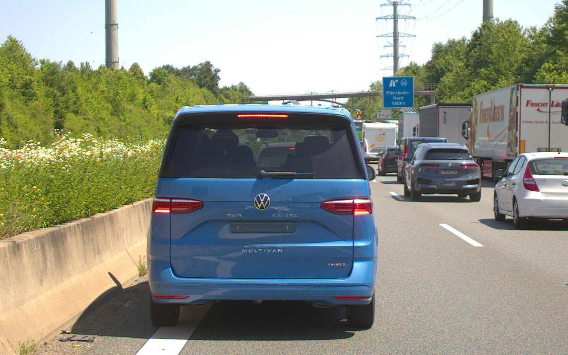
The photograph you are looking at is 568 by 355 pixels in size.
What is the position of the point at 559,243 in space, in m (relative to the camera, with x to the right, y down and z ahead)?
(4.48, 1.06, 20.91)

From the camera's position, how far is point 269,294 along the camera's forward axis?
32.9ft

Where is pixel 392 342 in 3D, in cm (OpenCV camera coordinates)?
(87, 131, 1033)

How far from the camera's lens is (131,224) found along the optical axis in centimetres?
1482

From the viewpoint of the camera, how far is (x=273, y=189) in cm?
1010

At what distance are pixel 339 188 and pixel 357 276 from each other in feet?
2.31

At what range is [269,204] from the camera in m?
9.79

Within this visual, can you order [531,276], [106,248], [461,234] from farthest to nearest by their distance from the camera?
[461,234] → [531,276] → [106,248]

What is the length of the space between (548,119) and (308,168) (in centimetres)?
4098

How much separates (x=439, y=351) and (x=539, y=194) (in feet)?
49.0

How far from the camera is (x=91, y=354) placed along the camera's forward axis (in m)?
9.48

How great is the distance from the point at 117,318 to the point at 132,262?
9.62 ft

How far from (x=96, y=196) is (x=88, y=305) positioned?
1.58m

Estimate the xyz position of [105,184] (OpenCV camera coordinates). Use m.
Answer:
(-1.91, 0.07, 13.83)

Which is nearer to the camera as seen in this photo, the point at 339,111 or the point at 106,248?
the point at 339,111

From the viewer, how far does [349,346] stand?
997 centimetres

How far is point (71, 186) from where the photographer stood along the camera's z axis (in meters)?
11.7

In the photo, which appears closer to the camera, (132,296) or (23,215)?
(23,215)

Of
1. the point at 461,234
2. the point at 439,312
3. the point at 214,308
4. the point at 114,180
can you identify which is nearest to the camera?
the point at 214,308

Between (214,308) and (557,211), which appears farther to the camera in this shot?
(557,211)

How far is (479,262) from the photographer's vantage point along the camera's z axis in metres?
17.5

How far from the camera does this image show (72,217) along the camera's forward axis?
38.2 ft

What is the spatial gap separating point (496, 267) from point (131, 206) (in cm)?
488
